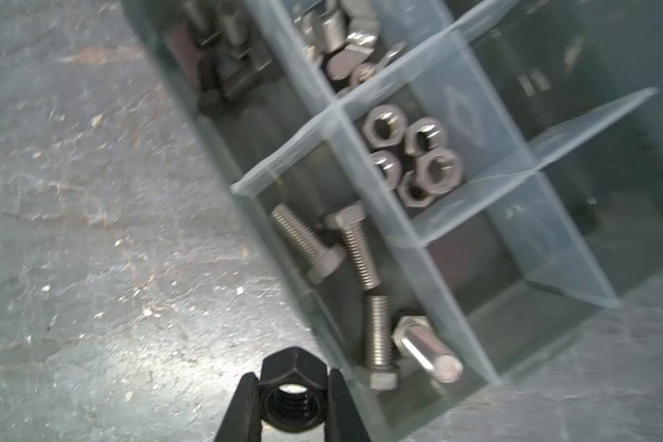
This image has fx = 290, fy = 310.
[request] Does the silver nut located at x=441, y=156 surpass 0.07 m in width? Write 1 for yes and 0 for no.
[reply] 0
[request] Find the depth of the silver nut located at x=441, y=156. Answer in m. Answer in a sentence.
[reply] Relative to the camera, the silver nut located at x=441, y=156 sits at a depth of 0.170 m.
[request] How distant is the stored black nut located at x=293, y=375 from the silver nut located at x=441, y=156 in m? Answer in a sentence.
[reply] The distance separating the silver nut located at x=441, y=156 and the stored black nut located at x=293, y=375 is roughly 0.143 m.
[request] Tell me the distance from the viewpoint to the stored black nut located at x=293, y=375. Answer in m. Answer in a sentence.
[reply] The camera sees the stored black nut located at x=293, y=375 at a depth of 0.088 m.
